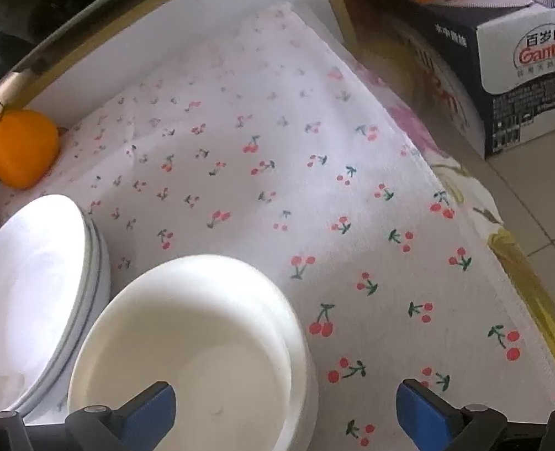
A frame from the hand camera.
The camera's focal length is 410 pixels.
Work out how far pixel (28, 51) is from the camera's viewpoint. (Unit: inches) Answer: About 14.6in.
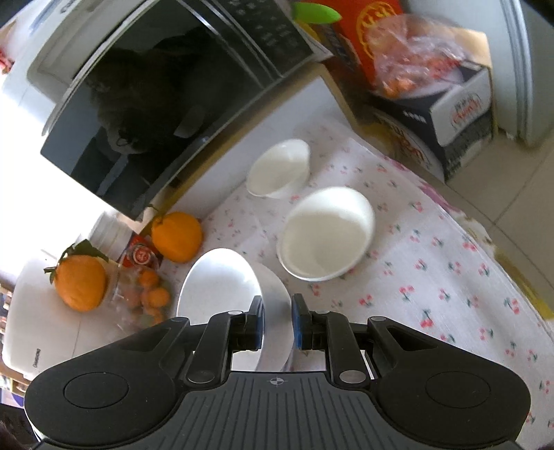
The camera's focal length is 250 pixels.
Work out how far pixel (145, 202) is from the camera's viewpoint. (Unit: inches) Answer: About 16.6in.
